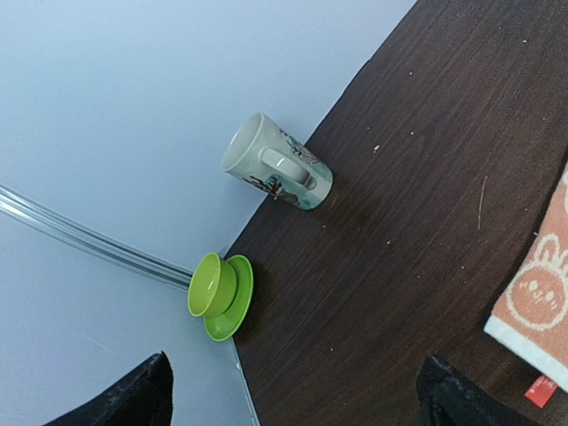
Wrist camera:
(1) To centre the towel seen at (527, 321) in the photo, should the camera be panned left or right?
Solution: right
(2) If the robot turned its wrist camera as little as possible so that the towel seen at (527, 321) ended up dead centre, would it turn right or left?
Solution: right
